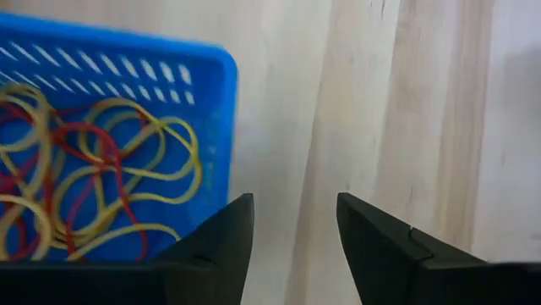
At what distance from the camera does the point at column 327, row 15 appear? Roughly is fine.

Around 171 millimetres.

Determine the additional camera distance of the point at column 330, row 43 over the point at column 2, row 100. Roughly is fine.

Around 42 millimetres.

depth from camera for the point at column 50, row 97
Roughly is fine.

Around 136 millimetres.

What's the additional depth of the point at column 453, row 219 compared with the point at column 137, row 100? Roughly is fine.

Around 47 millimetres.

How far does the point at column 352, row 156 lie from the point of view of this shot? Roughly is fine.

Around 172 millimetres.

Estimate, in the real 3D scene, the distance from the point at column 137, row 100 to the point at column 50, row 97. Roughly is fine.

Around 41 millimetres.

